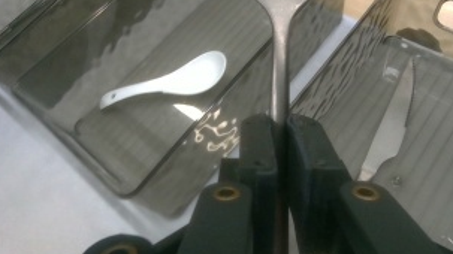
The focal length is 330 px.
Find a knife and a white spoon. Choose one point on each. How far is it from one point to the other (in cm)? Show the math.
Knife: at (390, 124), depth ≈ 26.6 cm
White spoon: at (163, 87), depth ≈ 30.5 cm
Gap in the image plane ≈ 19.9 cm
Depth gap = 30.5 - 26.6 = 3.9 cm
Straight-line distance = √(gap in the image plane² + depth gap²) = √(19.9² + 3.9²) = 20.3 cm
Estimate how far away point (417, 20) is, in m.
0.28
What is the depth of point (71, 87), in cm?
29.5
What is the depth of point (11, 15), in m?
0.40
